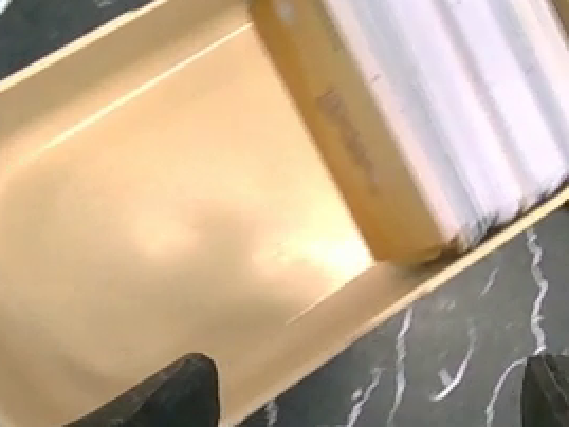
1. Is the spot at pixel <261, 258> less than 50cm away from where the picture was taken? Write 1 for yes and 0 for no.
1
